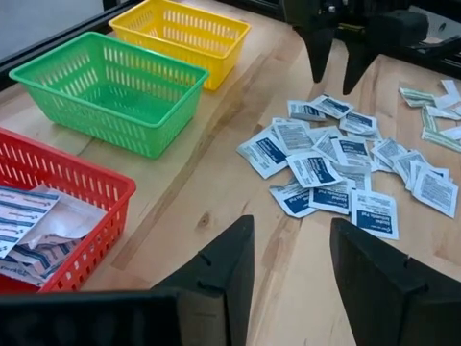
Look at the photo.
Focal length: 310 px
Compared with the fingertips, the red basket at column 6, row 159 sits off to the side by 223mm to the left.
The approach-axis offset between the TCP and the striped white-and-blue packet at column 1, row 210 is 101mm.
The off-center distance of the striped white-and-blue packet at column 1, row 210 from the gripper centerline is 201mm to the left.
Along the camera's viewing axis, the red basket at column 6, row 159 is 250mm out.
